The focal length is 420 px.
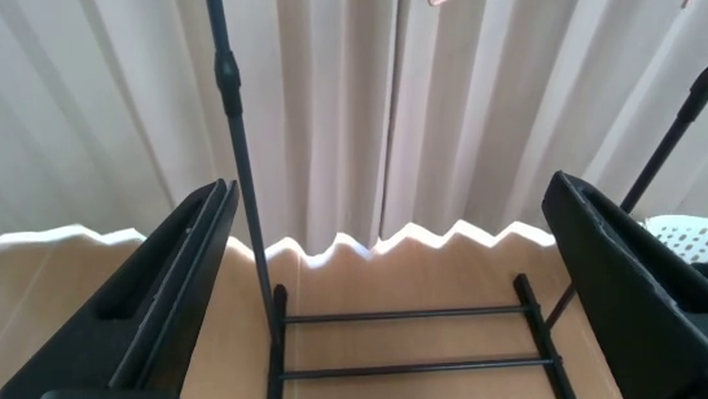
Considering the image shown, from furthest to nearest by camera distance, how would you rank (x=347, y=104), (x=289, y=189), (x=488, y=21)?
(x=289, y=189) > (x=347, y=104) > (x=488, y=21)

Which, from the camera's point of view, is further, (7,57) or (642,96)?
(642,96)

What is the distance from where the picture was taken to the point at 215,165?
46.85 inches

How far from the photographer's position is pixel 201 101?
1052 mm

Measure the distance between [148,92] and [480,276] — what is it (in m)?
1.097

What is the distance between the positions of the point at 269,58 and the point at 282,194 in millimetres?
422

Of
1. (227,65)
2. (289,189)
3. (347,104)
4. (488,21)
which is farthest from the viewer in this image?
(289,189)

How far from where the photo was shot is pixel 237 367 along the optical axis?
3.767ft

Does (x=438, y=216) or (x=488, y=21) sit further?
(x=438, y=216)

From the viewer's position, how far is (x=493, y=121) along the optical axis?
3.851 feet

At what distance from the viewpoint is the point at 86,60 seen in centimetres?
96.0

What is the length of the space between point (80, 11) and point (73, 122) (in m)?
0.311

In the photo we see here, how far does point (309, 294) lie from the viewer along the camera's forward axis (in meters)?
1.316

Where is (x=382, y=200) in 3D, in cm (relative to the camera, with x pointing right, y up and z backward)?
(8.5, -0.1, -127.5)

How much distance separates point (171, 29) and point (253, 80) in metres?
0.198

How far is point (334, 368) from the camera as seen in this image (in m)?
1.145

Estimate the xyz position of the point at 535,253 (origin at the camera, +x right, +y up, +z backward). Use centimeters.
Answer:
(62.6, -18.5, -145.4)

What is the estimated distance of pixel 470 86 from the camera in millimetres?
1036

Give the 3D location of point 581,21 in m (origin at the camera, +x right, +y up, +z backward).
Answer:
(0.510, 0.399, -0.946)

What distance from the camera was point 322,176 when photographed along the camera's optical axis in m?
1.207

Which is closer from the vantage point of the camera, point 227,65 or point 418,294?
point 227,65

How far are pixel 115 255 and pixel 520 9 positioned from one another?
1.389 meters

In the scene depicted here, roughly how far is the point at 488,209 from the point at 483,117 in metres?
0.362
